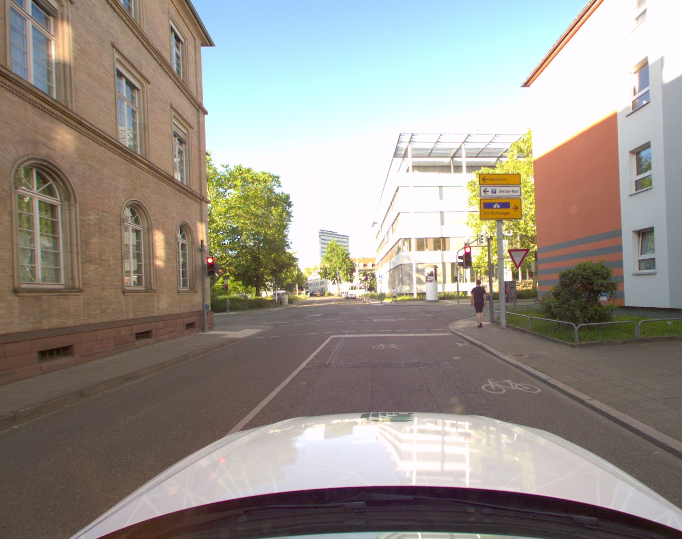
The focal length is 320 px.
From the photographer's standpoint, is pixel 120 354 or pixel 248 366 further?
pixel 120 354

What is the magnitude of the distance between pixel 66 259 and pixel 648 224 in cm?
1679

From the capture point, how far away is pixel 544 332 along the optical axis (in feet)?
27.5

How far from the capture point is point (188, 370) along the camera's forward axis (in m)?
7.79

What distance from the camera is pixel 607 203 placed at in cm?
1134

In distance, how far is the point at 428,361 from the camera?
22.3 ft

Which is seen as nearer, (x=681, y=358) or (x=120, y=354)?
(x=681, y=358)

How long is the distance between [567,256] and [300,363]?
13.2 m

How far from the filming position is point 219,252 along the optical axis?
35.1 meters

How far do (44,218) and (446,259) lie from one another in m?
43.9

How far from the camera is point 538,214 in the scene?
1585 cm

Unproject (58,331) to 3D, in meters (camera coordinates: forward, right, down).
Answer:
(8.10, -6.25, 1.41)

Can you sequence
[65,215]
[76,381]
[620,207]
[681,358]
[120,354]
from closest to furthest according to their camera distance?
[681,358]
[76,381]
[65,215]
[120,354]
[620,207]

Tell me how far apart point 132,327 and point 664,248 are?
1662 centimetres

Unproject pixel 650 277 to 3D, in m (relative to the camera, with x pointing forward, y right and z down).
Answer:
(9.46, 10.33, 0.25)

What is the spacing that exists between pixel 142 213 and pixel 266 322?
9.27 metres

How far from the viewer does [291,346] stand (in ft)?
32.3

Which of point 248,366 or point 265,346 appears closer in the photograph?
point 248,366

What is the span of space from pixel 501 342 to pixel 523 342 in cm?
57

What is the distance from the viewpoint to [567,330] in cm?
763

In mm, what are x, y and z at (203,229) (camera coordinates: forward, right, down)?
(15723, -6040, -1713)

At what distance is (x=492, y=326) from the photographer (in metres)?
11.2

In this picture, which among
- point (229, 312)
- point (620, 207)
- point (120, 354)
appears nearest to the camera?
point (120, 354)
